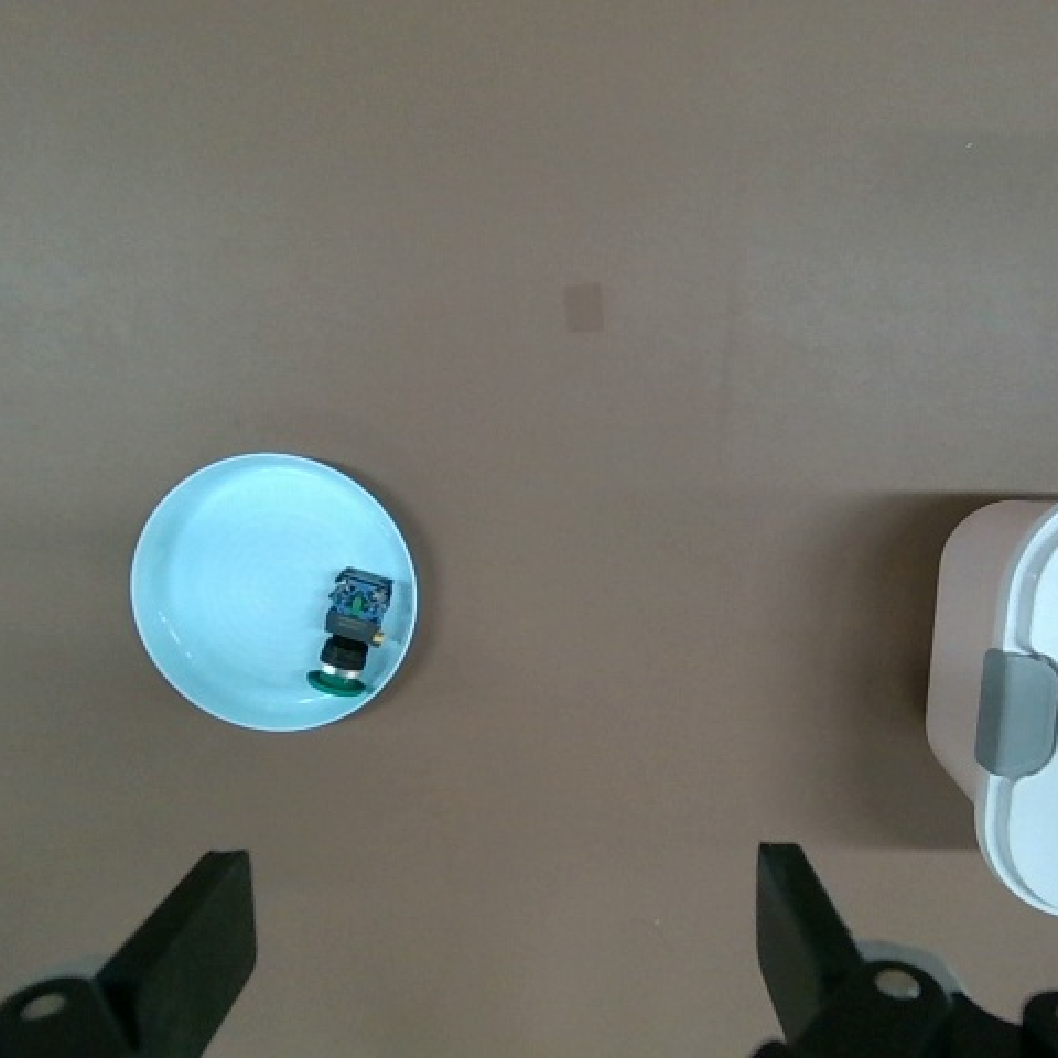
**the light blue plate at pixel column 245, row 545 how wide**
About 18.6 centimeters, judging by the image.

